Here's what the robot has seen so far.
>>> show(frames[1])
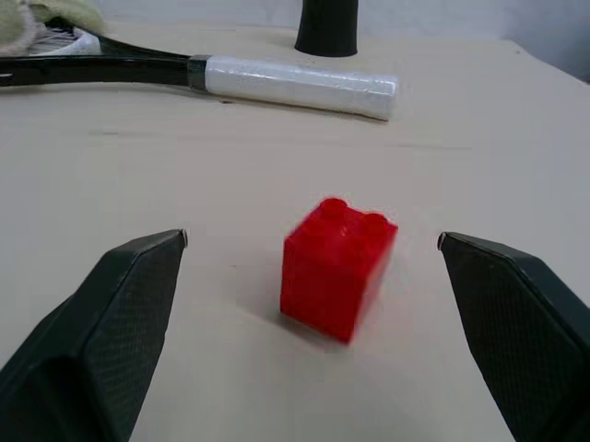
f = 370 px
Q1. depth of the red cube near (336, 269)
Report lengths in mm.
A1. 117

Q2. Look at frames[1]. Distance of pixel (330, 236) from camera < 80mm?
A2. No

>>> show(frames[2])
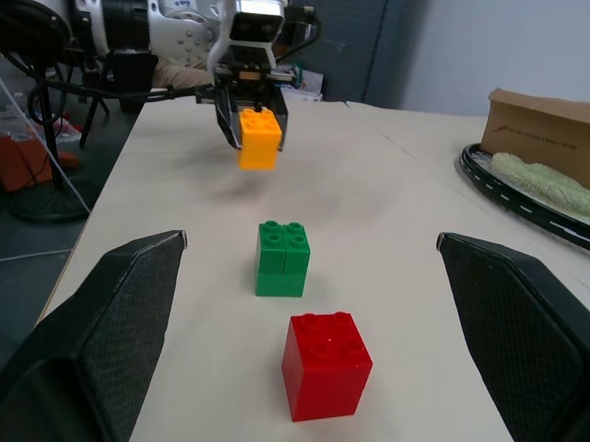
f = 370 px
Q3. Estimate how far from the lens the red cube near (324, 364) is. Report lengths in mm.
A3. 150

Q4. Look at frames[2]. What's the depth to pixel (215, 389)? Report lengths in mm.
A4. 173

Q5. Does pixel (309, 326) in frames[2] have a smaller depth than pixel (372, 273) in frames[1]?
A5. No

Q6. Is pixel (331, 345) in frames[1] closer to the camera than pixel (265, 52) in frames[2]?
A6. Yes

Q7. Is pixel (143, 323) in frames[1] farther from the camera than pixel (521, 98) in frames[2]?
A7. No

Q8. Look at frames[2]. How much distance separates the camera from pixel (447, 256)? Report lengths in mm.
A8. 97

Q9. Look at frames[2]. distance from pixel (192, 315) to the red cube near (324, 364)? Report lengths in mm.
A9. 97

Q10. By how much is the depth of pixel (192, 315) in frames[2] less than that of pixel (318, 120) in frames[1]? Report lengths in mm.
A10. 79

